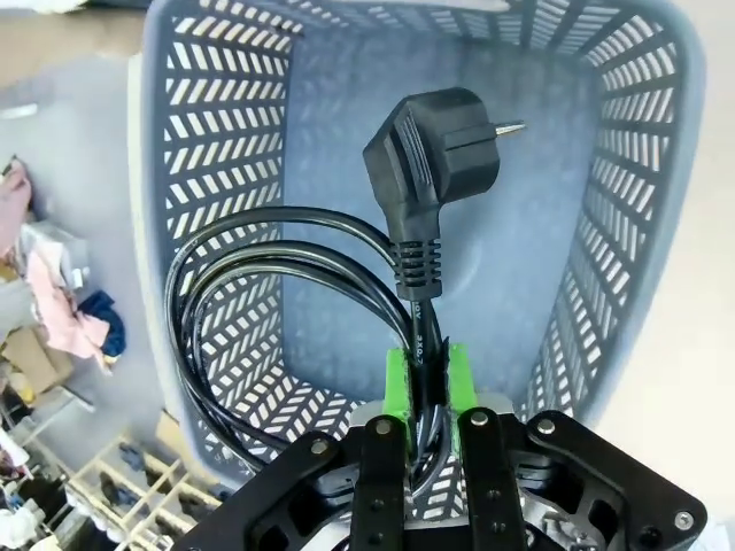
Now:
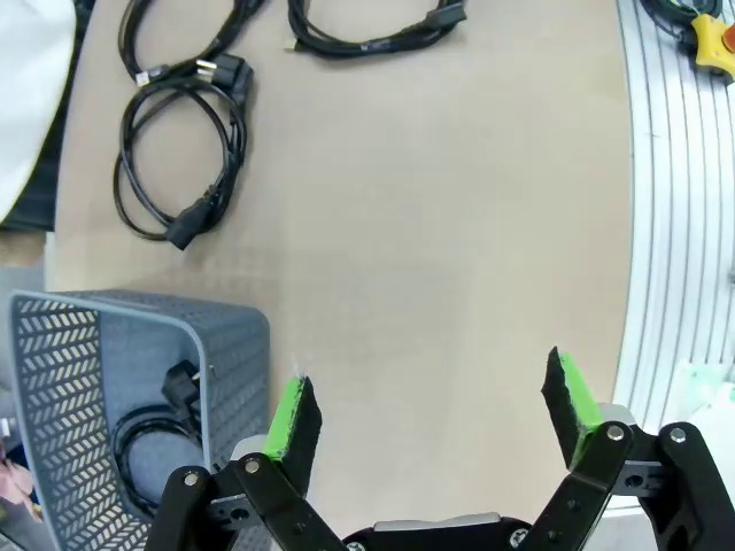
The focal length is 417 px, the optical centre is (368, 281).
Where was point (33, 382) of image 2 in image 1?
[182, 161]
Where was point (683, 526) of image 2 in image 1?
on the gripper
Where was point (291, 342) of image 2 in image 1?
hidden
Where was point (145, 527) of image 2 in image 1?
[316, 393]
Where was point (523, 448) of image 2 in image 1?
out of view
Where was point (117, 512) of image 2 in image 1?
[274, 373]
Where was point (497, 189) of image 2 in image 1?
out of view
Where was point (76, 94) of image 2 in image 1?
out of view
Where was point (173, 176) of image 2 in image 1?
out of view
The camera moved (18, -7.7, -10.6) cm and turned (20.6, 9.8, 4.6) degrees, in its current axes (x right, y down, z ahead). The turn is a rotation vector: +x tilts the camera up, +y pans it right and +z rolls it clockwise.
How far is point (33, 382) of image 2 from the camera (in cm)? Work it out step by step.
In image 1: (182, 161)
Lens distortion: too large to triangulate
Depth by eye ≈ 28.9 cm
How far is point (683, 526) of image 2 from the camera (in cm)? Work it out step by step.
In image 1: it moves with the camera, so can't triangulate
Depth by eye ≈ 6.3 cm
